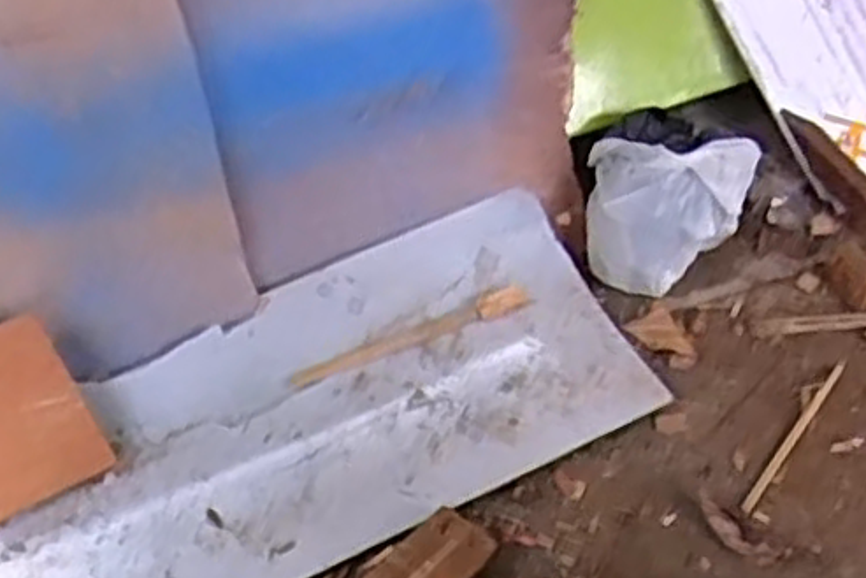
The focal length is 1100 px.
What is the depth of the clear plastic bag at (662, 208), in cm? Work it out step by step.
Edge pixels: (587, 158), (761, 158)
True size: about 17.8 cm
Apparent size = 761 - 587 = 174 px
Depth = focal length * true size / apparent size = 1100 * 17.8 / 174 = 112.5 cm
